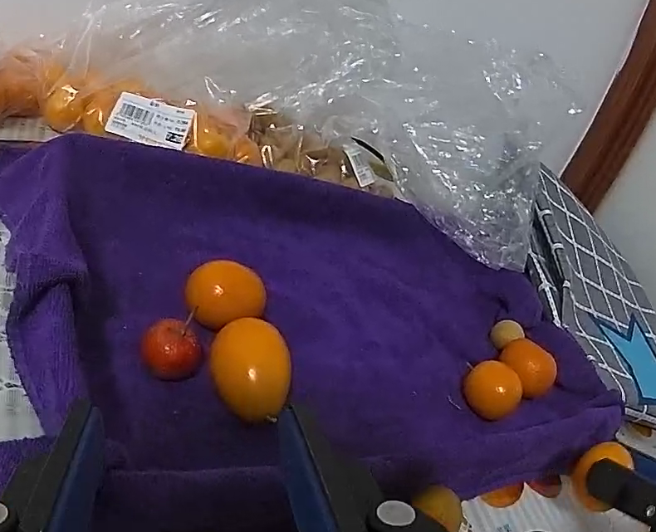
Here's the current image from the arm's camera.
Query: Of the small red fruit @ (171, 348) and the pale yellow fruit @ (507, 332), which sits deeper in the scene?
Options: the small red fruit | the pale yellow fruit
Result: the pale yellow fruit
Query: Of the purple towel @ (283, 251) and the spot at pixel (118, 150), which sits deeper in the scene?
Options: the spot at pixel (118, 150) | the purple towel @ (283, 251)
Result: the purple towel @ (283, 251)
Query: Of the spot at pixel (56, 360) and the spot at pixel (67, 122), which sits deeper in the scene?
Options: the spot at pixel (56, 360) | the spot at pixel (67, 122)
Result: the spot at pixel (67, 122)
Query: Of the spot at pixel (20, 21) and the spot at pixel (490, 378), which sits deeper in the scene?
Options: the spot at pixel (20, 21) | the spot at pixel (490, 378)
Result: the spot at pixel (20, 21)
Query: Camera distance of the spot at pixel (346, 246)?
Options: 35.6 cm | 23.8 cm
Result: 35.6 cm
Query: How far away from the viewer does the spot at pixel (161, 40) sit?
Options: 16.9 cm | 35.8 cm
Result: 35.8 cm
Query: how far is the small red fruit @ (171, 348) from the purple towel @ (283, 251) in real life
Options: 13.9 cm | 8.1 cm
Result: 13.9 cm
